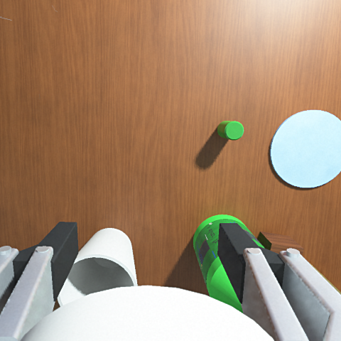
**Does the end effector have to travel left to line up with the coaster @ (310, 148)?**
No

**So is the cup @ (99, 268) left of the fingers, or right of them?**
Left

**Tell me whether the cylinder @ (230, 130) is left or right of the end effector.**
Right

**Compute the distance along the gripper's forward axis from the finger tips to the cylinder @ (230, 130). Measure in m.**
Approx. 0.167 meters

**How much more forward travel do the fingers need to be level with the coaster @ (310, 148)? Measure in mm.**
Approx. 198 millimeters

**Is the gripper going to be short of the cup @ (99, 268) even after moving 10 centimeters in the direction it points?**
Yes

